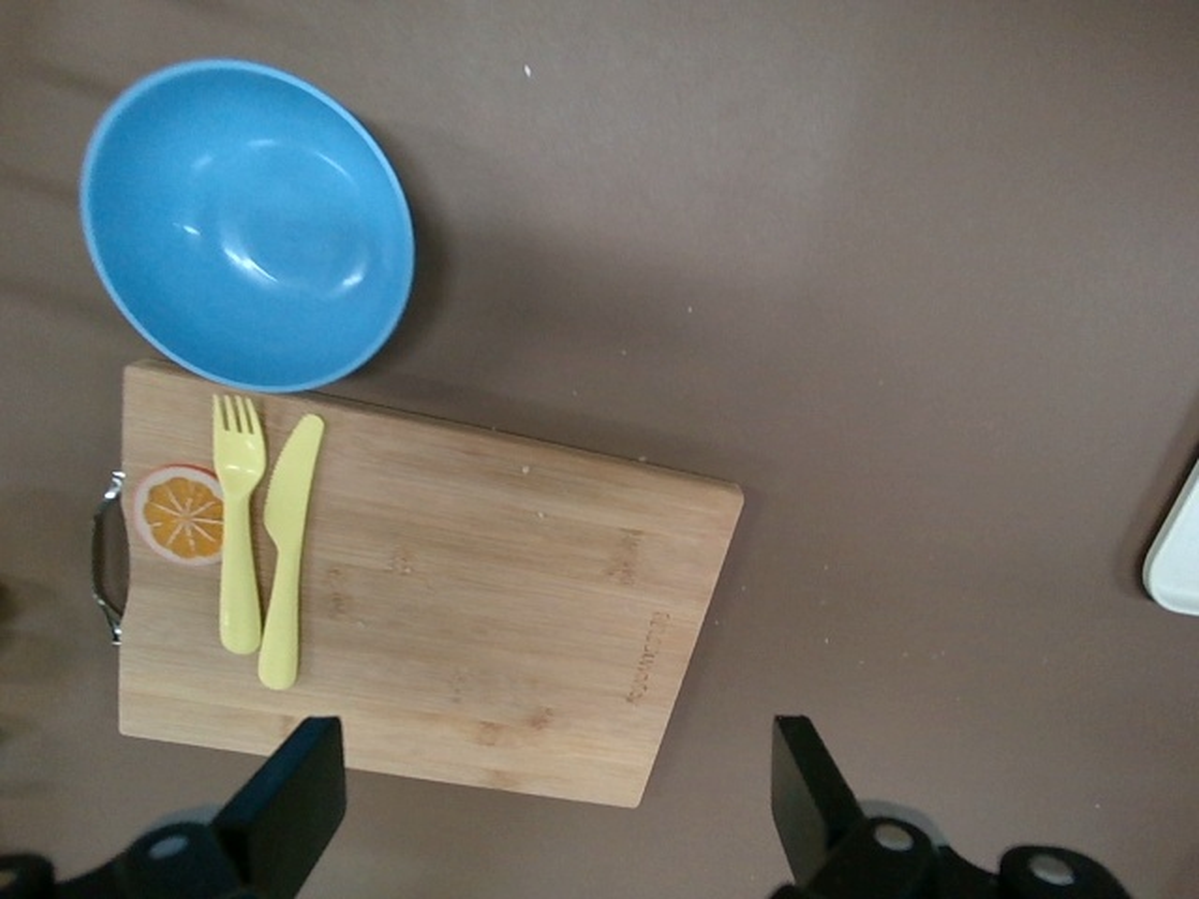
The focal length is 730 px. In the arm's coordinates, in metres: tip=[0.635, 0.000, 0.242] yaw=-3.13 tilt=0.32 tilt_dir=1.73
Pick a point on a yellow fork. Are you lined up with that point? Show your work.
Yellow fork: at (238, 448)
Where the gripper would land: (562, 394)
Offset right in the picture ≈ -0.167 m
Offset up in the picture ≈ -0.016 m
Picture right, in the arm's axes = (cos(yaw), sin(yaw)) = (cos(-3.13), sin(-3.13)) = (-1.000, -0.012)
Picture up, in the arm's axes = (-sin(yaw), cos(yaw)) = (0.012, -1.000)
Move = offset right · picture right + offset up · picture up = -0.167 · (-1.000, -0.012) + (-0.016) · (0.012, -1.000) = (0.167, 0.018) m
New position = tip + move = (0.635, 0.000) + (0.167, 0.018) = (0.802, 0.018) m
Length of the move = √(0.167² + 0.018²) = 0.168 m
Lined up (within 0.02 m)? 0.168 ≥ 0.02, so no
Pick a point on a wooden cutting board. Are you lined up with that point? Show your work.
Wooden cutting board: at (506, 594)
Where the gripper would land: (562, 394)
Offset right in the picture ≈ -0.037 m
Offset up in the picture ≈ -0.113 m
Picture right, in the arm's axes = (cos(yaw), sin(yaw)) = (cos(-3.13), sin(-3.13)) = (-1.000, -0.012)
Picture up, in the arm's axes = (-sin(yaw), cos(yaw)) = (0.012, -1.000)
Move = offset right · picture right + offset up · picture up = -0.037 · (-1.000, -0.012) + (-0.113) · (0.012, -1.000) = (0.036, 0.113) m
New position = tip + move = (0.635, 0.000) + (0.036, 0.113) = (0.671, 0.113) m
Length of the move = √(0.036² + 0.113²) = 0.119 m
Lined up (within 0.02 m)? 0.119 ≥ 0.02, so no
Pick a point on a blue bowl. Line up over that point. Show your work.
Blue bowl: at (248, 223)
Where the gripper would land: (562, 394)
Offset right in the picture ≈ -0.143 m
Offset up in the picture ≈ 0.094 m
Picture right, in the arm's axes = (cos(yaw), sin(yaw)) = (cos(-3.13), sin(-3.13)) = (-1.000, -0.012)
Picture up, in the arm's axes = (-sin(yaw), cos(yaw)) = (0.012, -1.000)
Move = offset right · picture right + offset up · picture up = -0.143 · (-1.000, -0.012) + 0.094 · (0.012, -1.000) = (0.144, -0.092) m
New position = tip + move = (0.635, 0.000) + (0.144, -0.092) = (0.779, -0.092) m
Length of the move = √(0.144² + (-0.092)²) = 0.171 m
Lined up before the move (within 0.02 m)? 0.171 ≥ 0.02, so no
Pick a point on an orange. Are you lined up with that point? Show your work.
Orange: at (177, 501)
Where the gripper would land: (562, 394)
Offset right in the picture ≈ -0.207 m
Offset up in the picture ≈ -0.044 m
Picture right, in the arm's axes = (cos(yaw), sin(yaw)) = (cos(-3.13), sin(-3.13)) = (-1.000, -0.012)
Picture up, in the arm's axes = (-sin(yaw), cos(yaw)) = (0.012, -1.000)
Move = offset right · picture right + offset up · picture up = -0.207 · (-1.000, -0.012) + (-0.044) · (0.012, -1.000) = (0.206, 0.046) m
New position = tip + move = (0.635, 0.000) + (0.206, 0.046) = (0.841, 0.046) m
Length of the move = √(0.206² + 0.046²) = 0.211 m
Lined up (within 0.02 m)? 0.211 ≥ 0.02, so no
